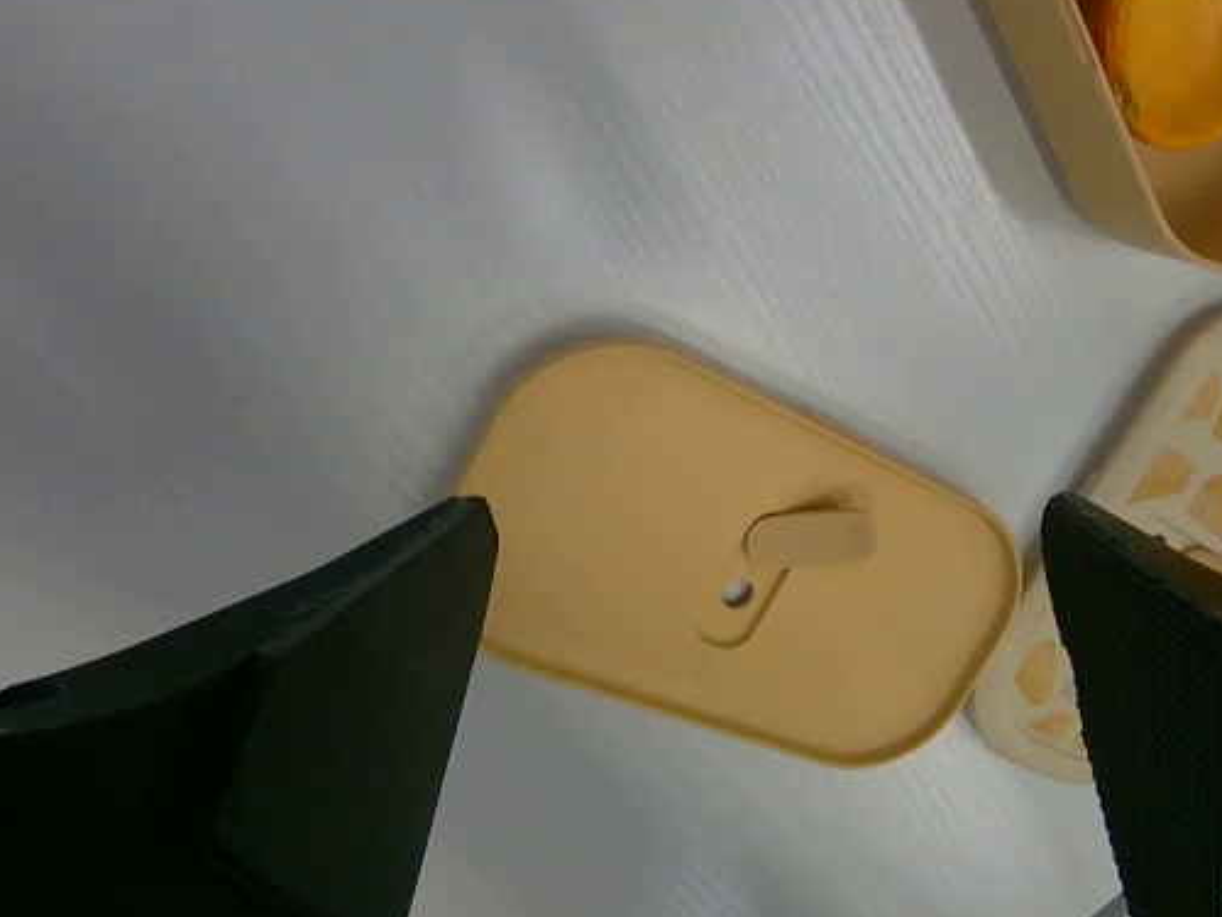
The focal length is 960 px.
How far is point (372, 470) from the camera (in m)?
0.250
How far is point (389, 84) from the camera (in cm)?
22.5
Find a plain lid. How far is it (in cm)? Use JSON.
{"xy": [619, 544], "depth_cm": 27.4}
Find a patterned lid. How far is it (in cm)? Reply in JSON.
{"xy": [1206, 470], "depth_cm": 33.6}
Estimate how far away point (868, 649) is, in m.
0.314
